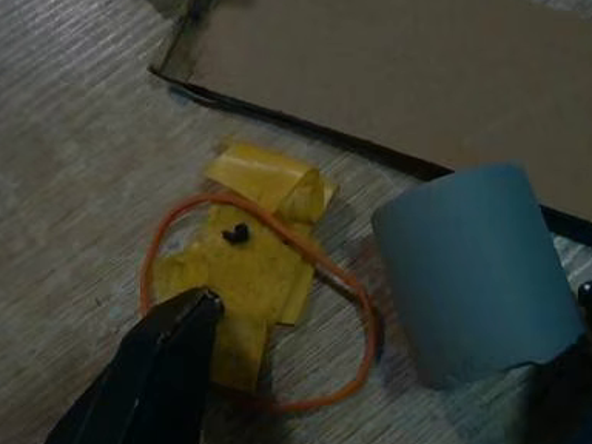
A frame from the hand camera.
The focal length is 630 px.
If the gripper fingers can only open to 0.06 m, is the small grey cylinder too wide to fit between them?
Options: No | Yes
No

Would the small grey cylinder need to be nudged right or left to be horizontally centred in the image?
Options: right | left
left

